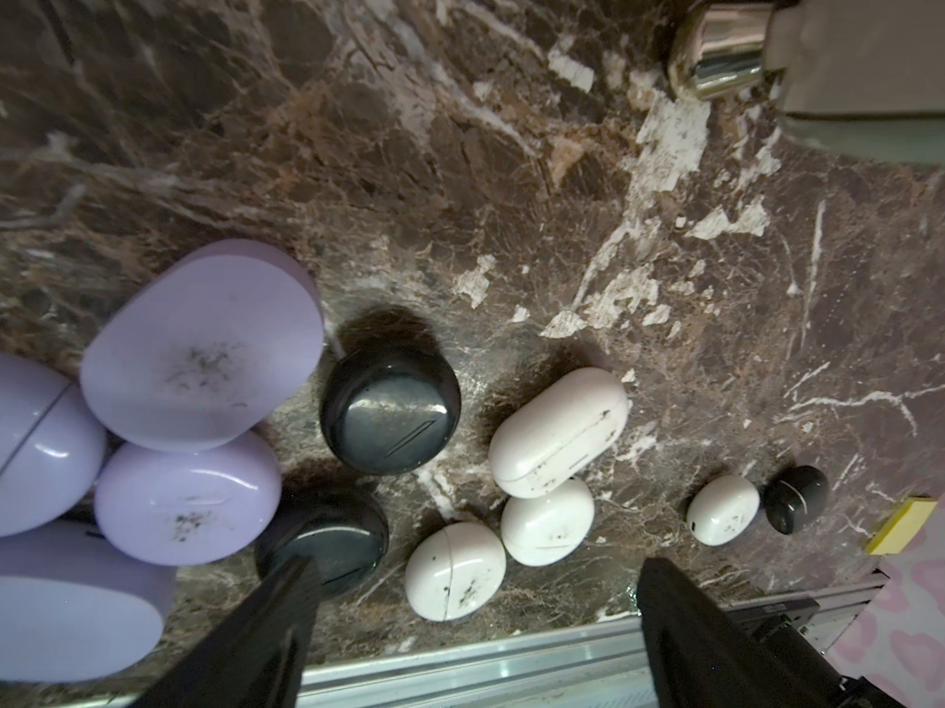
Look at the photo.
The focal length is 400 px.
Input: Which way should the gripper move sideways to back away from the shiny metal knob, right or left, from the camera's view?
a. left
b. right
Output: a
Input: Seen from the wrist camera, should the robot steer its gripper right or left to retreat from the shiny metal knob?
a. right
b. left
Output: b
